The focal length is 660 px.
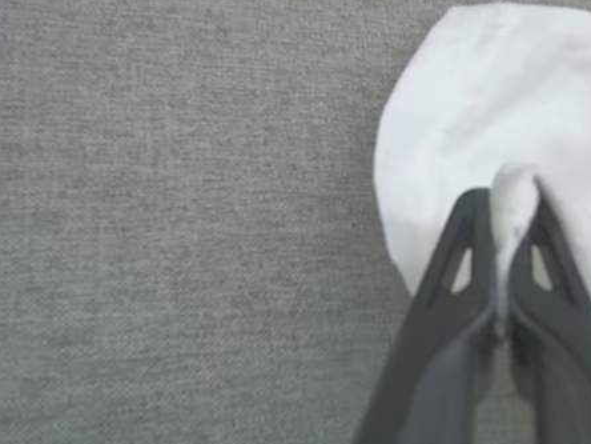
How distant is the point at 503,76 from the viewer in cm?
15.8

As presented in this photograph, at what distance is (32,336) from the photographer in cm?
14.6

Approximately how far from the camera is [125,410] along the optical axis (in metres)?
0.145

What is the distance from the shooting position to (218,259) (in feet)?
0.499

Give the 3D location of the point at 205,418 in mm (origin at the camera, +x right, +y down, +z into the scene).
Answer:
(-17, 40, 145)

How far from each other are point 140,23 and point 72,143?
33 millimetres

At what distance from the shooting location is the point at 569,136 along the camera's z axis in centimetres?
15.4

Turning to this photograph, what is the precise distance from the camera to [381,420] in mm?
68

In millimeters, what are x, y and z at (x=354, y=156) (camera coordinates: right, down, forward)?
(14, -16, 160)

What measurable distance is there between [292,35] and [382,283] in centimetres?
6.6

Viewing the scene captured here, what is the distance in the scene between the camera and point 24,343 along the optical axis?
0.146 m

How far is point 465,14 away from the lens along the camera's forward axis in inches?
6.54

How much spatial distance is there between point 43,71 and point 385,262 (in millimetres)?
87

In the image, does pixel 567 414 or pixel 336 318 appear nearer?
pixel 567 414

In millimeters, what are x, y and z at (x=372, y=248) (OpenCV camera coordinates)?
(18, 6, 155)

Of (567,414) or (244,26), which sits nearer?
(567,414)

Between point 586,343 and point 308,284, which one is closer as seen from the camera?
point 586,343

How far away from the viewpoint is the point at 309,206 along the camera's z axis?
0.156 m

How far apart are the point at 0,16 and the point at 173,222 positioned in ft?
0.199
